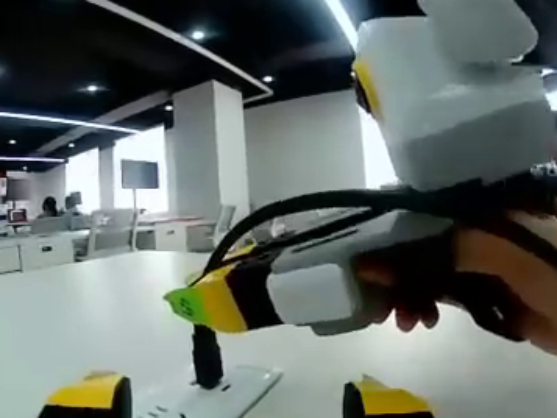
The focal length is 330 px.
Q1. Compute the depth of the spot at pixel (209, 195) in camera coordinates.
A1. Close to 4.13m.

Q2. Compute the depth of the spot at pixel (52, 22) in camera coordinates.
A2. Close to 2.26m.

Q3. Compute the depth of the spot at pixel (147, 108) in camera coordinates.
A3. Close to 5.07m.

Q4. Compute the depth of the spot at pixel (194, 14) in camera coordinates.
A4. Close to 2.82m.

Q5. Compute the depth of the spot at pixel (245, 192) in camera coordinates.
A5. Close to 4.54m.

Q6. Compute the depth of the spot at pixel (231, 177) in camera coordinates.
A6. Close to 4.28m.

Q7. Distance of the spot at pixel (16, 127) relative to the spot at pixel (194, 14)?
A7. Roughly 3.83m.

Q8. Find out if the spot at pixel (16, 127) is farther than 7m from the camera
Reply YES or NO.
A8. NO

